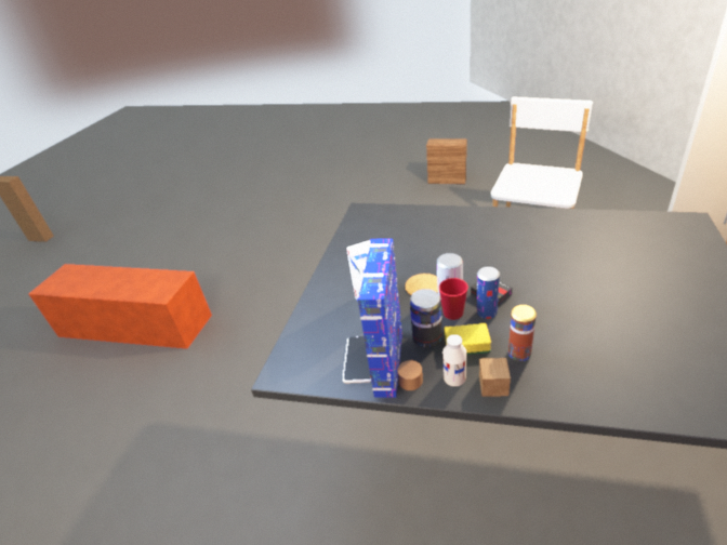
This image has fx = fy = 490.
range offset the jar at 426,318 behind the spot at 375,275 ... 15.0 cm
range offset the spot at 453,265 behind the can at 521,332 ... 18.4 cm
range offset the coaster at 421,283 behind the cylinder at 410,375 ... 30.8 cm
